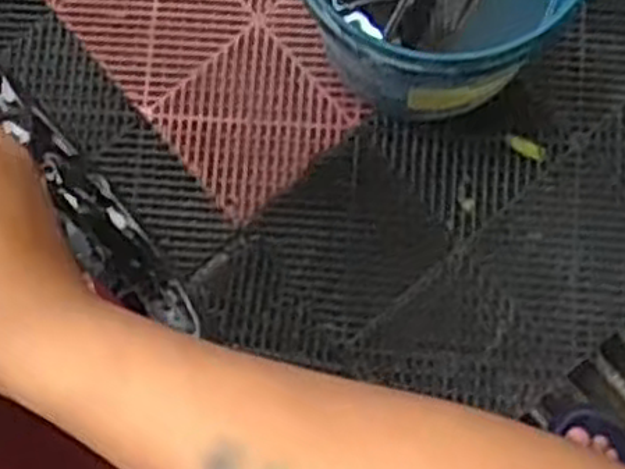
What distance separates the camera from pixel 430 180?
49.48 inches

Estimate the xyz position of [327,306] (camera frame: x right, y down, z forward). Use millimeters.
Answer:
(19, 91, 1230)

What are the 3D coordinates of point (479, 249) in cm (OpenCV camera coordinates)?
(21.5, 1.9, 124.7)

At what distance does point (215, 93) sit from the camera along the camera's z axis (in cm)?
128.5

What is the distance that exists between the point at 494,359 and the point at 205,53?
0.55 m

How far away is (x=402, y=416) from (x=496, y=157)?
97.4cm

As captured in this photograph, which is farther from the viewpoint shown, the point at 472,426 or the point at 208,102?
the point at 208,102

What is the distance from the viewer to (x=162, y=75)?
1289 millimetres

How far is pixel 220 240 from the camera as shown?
124.7 cm

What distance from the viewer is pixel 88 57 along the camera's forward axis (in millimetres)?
1297

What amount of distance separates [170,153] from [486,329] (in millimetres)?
468

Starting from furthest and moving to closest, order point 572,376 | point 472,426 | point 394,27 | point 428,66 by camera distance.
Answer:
point 572,376
point 394,27
point 428,66
point 472,426

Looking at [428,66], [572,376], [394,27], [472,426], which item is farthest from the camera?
[572,376]

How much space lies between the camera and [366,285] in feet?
4.06

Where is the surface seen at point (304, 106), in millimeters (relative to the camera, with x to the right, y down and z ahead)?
(-11, -172, 1281)

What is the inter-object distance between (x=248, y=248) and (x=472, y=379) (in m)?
0.33

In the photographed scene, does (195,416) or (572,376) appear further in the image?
(572,376)

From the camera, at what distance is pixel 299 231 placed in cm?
124.7

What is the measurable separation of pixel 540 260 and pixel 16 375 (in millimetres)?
975

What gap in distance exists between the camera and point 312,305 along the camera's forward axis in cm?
122.8

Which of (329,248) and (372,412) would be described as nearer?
(372,412)

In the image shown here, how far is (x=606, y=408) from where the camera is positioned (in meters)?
1.22

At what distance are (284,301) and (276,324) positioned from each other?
0.103 feet
